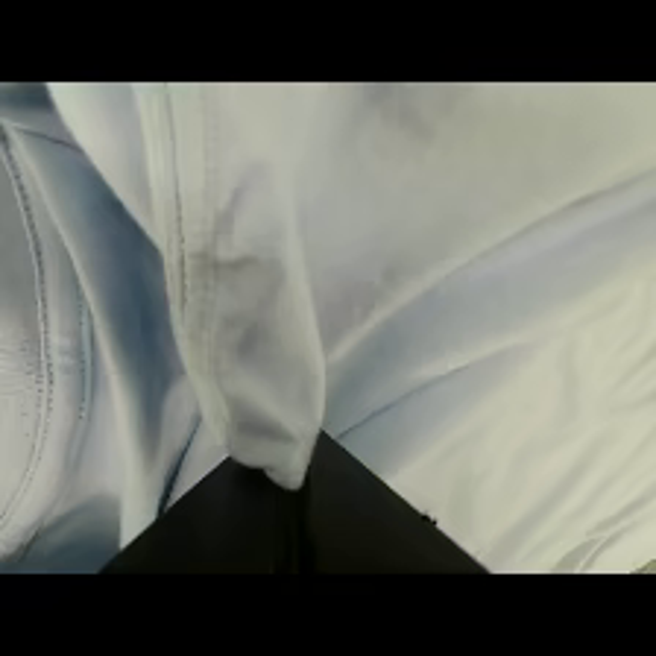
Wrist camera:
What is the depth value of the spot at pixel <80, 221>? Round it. Relative to the camera, the spot at pixel <80, 221> sits at a depth of 14 cm.
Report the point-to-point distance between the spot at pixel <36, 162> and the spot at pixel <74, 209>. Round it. distance from the spot at pixel <36, 162> to the spot at pixel <74, 209> is roughly 1 cm
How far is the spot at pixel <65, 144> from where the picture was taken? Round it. The spot at pixel <65, 144> is at a depth of 14 cm.
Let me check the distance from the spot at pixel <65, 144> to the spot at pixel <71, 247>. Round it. The 3D distance between the spot at pixel <65, 144> and the spot at pixel <71, 247> comes to 2 cm.
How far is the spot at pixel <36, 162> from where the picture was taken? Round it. The distance between the lens and the spot at pixel <36, 162> is 14 cm.
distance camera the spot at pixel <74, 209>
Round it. The spot at pixel <74, 209> appears at a camera distance of 14 cm.
